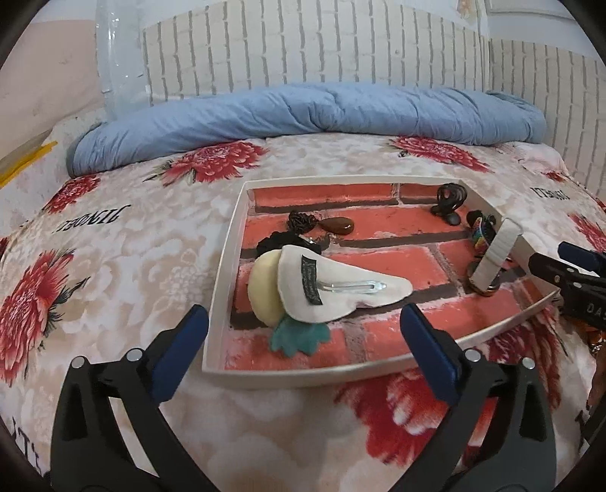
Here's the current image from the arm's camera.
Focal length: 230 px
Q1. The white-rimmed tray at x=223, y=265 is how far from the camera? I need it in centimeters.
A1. 17 cm

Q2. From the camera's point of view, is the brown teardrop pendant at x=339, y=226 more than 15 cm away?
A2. yes

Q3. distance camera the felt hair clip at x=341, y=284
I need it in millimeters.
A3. 168 mm

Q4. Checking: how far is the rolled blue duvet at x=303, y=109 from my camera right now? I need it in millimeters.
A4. 564 mm

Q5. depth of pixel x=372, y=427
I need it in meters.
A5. 0.10 m

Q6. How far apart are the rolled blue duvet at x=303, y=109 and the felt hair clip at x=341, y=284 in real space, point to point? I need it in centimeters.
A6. 55 cm

